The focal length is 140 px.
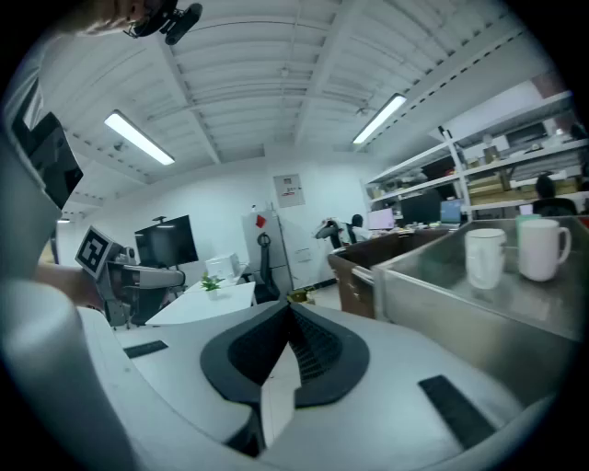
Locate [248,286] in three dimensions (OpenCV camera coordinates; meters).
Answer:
(-0.389, 0.493, 1.208)

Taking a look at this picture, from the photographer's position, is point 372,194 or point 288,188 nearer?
point 288,188

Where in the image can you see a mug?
(543, 248)

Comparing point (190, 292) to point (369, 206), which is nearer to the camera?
point (190, 292)

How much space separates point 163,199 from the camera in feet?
7.400

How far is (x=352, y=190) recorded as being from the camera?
262.5cm

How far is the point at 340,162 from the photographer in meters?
2.606

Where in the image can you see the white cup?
[484, 258]

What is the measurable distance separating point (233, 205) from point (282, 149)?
136.7 cm

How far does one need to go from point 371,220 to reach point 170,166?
159.79 inches

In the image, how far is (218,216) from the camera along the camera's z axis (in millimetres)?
2376

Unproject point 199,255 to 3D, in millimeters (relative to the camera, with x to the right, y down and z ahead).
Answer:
(-1715, 417, 2339)

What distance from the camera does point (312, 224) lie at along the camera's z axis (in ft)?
7.658

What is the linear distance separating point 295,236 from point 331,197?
0.958 metres

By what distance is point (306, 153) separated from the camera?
2341 mm

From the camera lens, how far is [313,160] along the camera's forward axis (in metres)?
2.351

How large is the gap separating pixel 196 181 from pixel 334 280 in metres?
3.219

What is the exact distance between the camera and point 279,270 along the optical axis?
6.363ft

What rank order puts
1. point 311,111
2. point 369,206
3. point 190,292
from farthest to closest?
point 369,206, point 311,111, point 190,292
